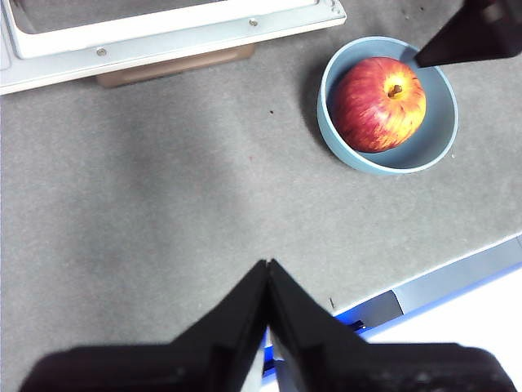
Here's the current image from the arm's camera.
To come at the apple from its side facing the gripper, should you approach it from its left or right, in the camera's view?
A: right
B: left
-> B
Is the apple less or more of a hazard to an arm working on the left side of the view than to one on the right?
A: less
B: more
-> A
